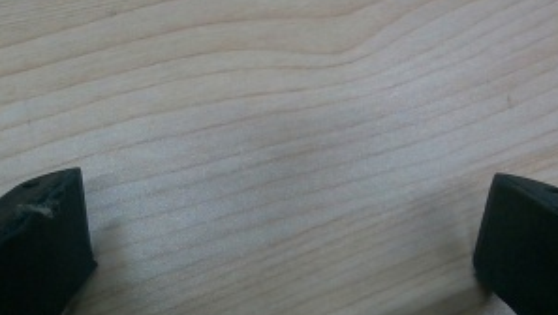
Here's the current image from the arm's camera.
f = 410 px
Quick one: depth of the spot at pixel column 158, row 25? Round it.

12 cm

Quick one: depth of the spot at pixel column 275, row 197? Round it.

10 cm

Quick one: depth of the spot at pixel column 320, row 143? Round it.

11 cm

